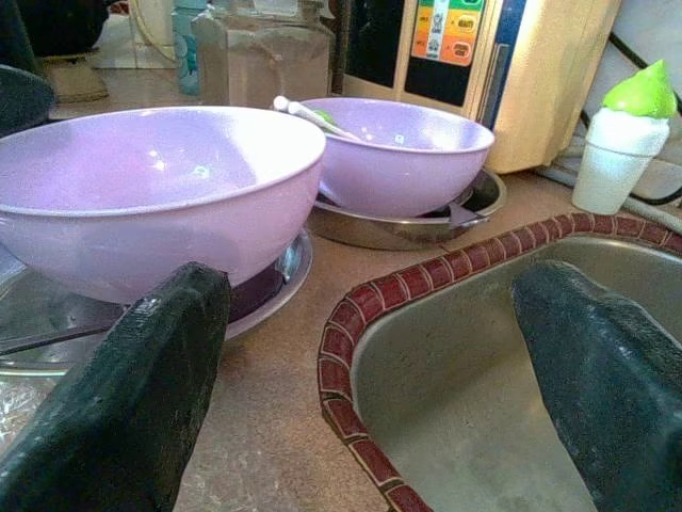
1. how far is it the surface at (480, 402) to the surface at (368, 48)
35.3 cm
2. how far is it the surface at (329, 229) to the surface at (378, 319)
6.7 cm
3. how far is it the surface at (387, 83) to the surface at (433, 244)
22.2 cm
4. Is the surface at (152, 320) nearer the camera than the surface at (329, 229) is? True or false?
True
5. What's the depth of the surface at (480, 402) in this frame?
35.0 cm
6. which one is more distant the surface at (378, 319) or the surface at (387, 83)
The surface at (387, 83)
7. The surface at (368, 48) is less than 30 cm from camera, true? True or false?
False
